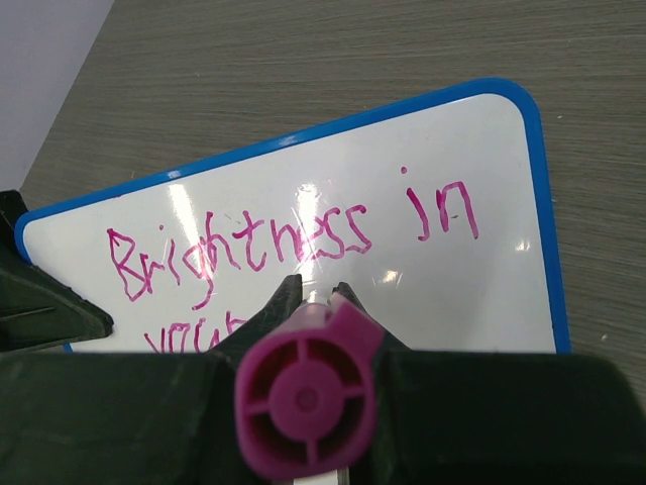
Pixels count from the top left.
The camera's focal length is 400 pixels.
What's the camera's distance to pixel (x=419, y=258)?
179 mm
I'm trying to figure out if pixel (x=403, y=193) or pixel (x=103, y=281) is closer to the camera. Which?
pixel (x=403, y=193)
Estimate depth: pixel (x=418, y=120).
164 mm
